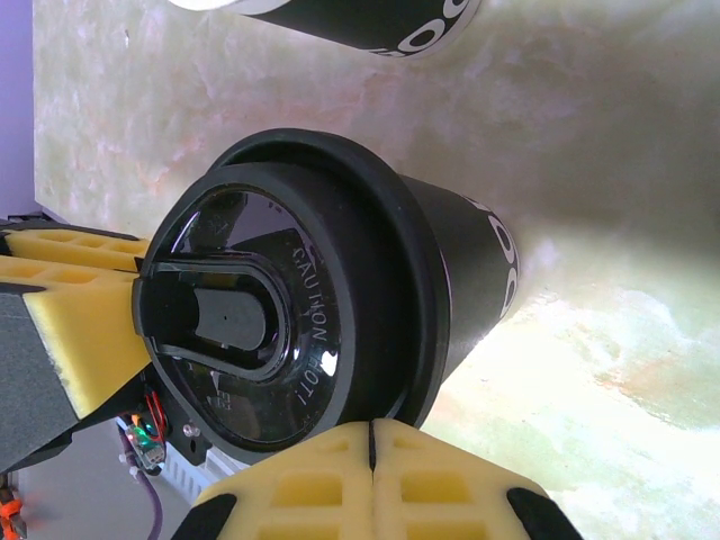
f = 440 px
Comparing how far point (657, 406) and point (260, 107) are from the camera, the nearer is point (657, 406).
The estimated depth of point (24, 131) from the camera is 51.0 centimetres.
Looking through the camera, point (441, 438) is about 21.5 centimetres away.
In camera coordinates, point (311, 205) has a depth of 8.8 centimetres.
